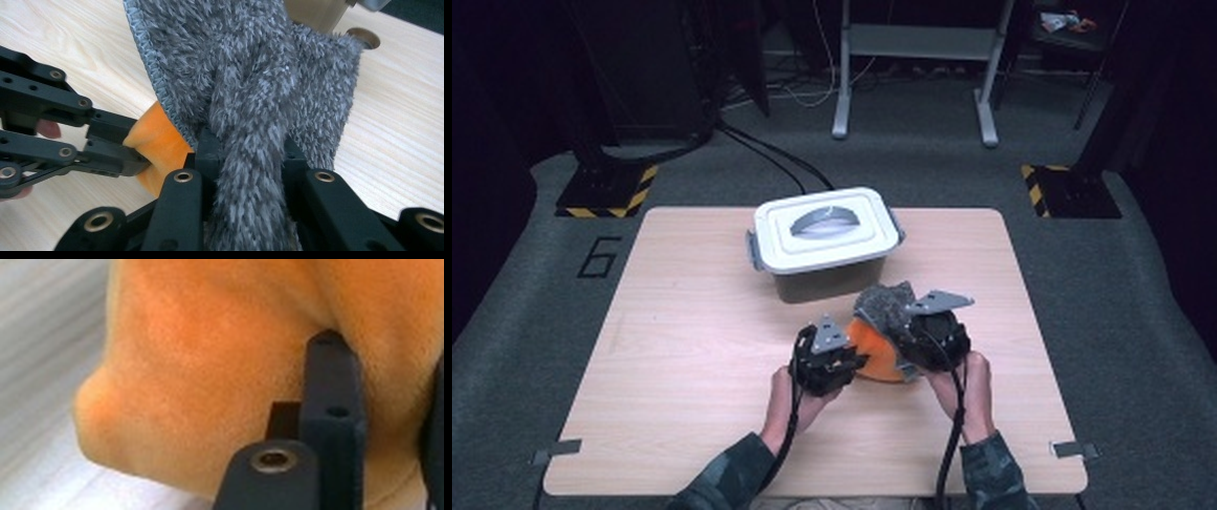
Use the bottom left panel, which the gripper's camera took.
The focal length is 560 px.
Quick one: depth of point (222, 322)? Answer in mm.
98 mm
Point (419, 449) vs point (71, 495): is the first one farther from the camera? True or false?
false
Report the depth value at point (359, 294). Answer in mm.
84 mm
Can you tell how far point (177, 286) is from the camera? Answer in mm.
100 mm
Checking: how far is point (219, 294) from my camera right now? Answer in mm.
97 mm
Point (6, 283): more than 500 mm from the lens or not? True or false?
false
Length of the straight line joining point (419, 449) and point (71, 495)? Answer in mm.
116 mm
